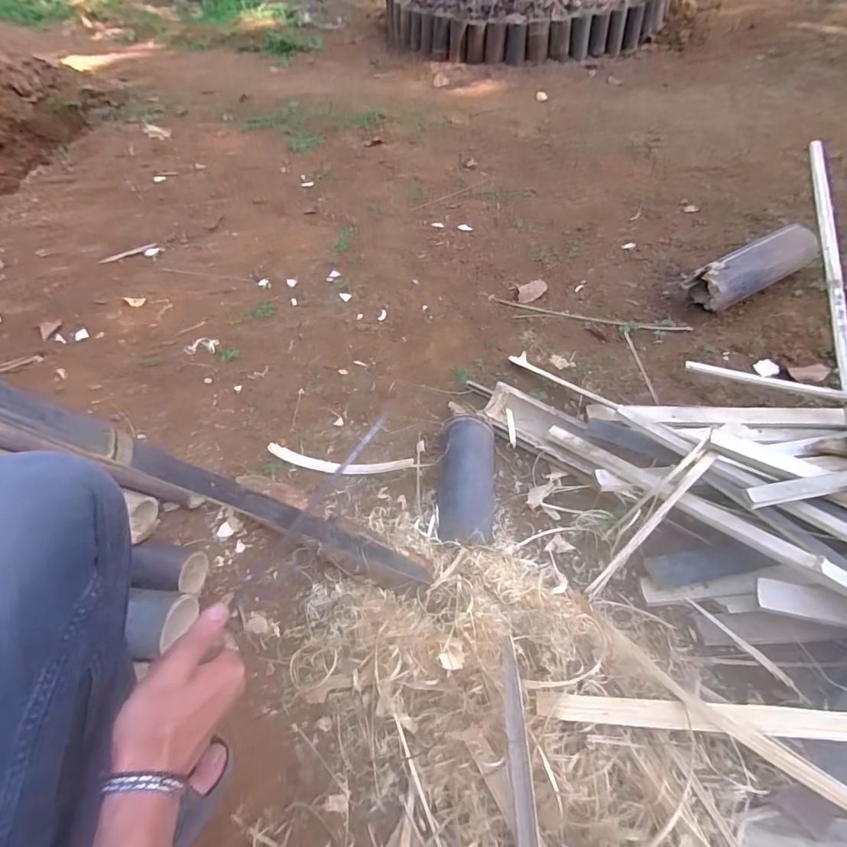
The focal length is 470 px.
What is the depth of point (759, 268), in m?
1.040
